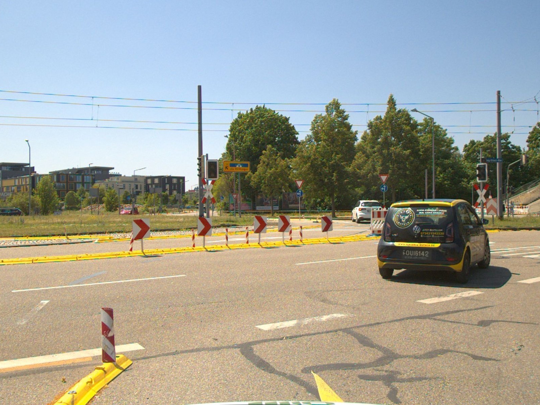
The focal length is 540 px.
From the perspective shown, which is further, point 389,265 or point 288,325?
point 389,265

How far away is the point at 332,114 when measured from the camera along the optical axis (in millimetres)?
65764

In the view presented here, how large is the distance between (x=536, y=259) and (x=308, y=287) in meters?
7.39

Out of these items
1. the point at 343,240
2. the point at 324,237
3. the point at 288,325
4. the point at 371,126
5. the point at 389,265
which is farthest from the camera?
the point at 371,126

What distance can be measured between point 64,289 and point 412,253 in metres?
5.98

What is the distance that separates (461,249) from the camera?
916cm

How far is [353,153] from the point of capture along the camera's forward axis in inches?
2516

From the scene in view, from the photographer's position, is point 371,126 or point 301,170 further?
point 301,170

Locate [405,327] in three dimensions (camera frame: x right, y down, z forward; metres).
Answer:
(1.64, 1.45, 6.66)

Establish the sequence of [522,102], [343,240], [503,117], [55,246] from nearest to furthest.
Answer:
[55,246] → [343,240] → [522,102] → [503,117]

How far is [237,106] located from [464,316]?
25.0 m

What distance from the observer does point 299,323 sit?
6.84 m

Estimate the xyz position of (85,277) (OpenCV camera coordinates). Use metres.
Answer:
(-3.62, 1.40, 10.62)

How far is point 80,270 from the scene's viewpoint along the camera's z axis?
11.5 m

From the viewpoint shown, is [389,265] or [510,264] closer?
[389,265]

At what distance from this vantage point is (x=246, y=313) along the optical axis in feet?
24.1

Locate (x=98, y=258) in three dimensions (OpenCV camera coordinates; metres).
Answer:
(-4.27, 1.31, 13.46)

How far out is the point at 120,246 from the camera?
56.2ft

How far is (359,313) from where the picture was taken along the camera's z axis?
739cm

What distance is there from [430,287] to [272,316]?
357 cm

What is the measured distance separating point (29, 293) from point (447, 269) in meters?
6.94

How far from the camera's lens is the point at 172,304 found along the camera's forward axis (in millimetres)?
7990

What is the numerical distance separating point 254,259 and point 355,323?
700cm
